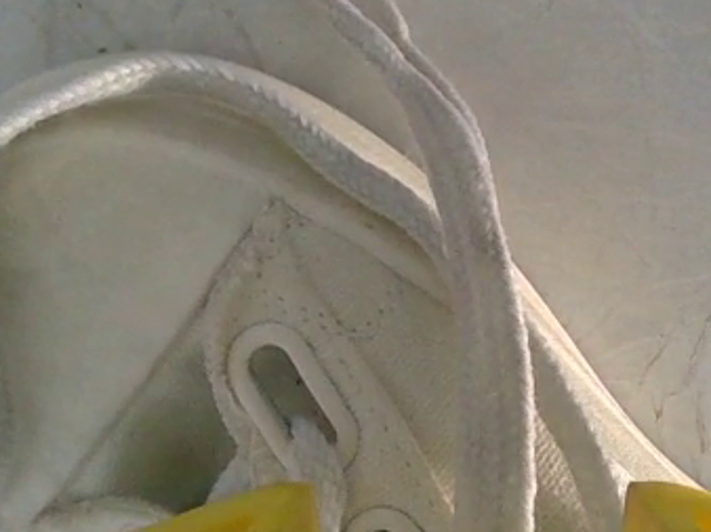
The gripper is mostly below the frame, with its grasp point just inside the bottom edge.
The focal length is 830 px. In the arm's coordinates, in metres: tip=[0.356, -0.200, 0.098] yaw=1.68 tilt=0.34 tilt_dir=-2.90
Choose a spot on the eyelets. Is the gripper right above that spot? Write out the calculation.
Eyelets: at (282, 385)
Going straight down, the gripper lands at: (474, 472)
Gap right in the picture ≈ -0.028 m
Gap up in the picture ≈ 0.008 m
Picture right, in the arm's axes = (cos(yaw), sin(yaw)) = (cos(1.68), sin(1.68)) = (-0.109, 0.994)
Picture up, in the arm's axes = (-sin(yaw), cos(yaw)) = (-0.994, -0.109)
Move = gap right × picture right + gap up × picture up = -0.028 × (-0.109, 0.994) + 0.008 × (-0.994, -0.109) = (-0.005, -0.029) m
New position = tip + move = (0.356, -0.200) + (-0.005, -0.029) = (0.351, -0.229) m
Distance to move = √((-0.005)² + (-0.029)²) = 0.029 m
Lined up (within 0.02 m)? 0.029 ≥ 0.02, so no
